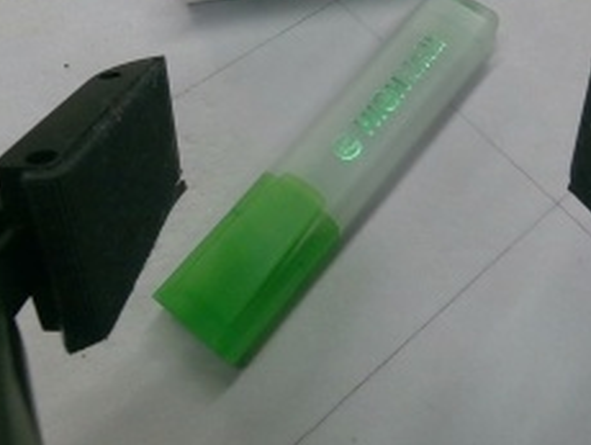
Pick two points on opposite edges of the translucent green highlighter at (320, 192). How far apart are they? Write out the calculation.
Real span ≈ 11.6 cm
Endpoints: (194, 336), (483, 8)
Span in pixels = √((483 - 194)² + (336 - 8)²) = 437 px
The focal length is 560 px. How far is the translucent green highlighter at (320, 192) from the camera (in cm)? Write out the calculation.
Depth = focal length × real span / span in pixels = 560 × 11.6 / 437 = 14.9 cm
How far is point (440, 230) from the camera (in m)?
0.14
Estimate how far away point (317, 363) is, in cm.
12.8
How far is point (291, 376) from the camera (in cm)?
12.7
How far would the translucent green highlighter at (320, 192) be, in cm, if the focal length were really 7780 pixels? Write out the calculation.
Depth = focal length × real span / span in pixels = 7780 × 11.6 / 437 = 206.5 cm
